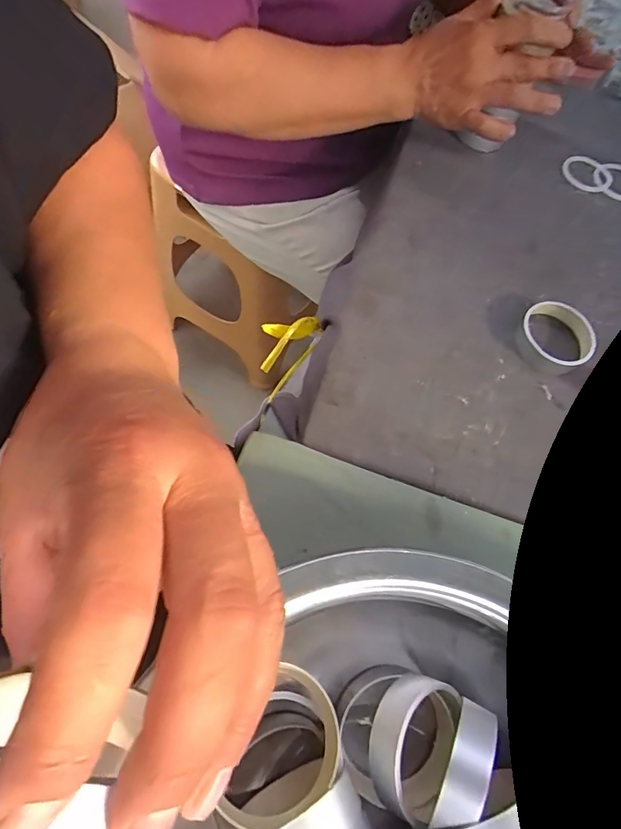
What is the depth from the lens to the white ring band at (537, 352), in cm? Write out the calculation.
Edges: (515, 337), (596, 337)
Actual span parallel to the image plane: about 7.0 cm
Apparent span = 596 - 515 = 81 px
Focal length: about 440 px
Distance from the camera = focal length * actual span / apparent span = 440 * 7.0 / 81 = 38.0 cm
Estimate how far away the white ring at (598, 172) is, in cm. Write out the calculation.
Edges: (561, 168), (612, 181)
Actual span parallel to the image plane: about 5.9 cm
Apparent span = sqrt((612 - 561)^2 + (181 - 168)^2) = 53 px
Distance from the camera = focal length * actual span / apparent span = 440 * 5.9 / 53 = 49.0 cm
